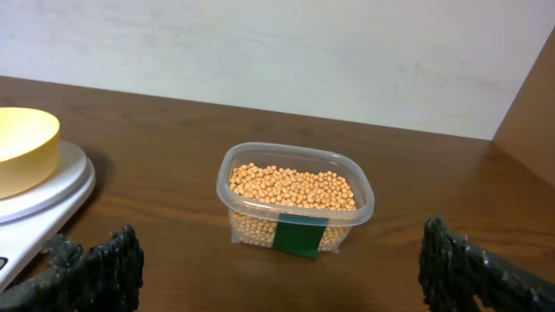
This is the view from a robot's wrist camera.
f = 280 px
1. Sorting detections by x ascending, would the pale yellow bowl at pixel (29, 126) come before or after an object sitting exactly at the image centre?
Before.
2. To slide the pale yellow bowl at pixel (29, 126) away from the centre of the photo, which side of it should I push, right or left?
Right.
